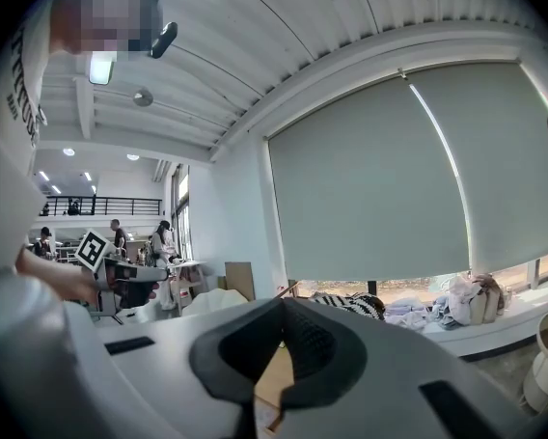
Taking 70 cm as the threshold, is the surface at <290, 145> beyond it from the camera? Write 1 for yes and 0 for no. 1
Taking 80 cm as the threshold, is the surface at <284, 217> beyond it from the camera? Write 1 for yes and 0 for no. 1
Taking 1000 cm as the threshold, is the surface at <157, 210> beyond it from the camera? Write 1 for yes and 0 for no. 0
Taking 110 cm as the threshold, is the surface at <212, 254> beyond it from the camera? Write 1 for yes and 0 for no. 1
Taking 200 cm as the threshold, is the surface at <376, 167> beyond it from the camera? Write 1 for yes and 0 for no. 0
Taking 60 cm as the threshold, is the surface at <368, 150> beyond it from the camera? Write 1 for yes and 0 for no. 1
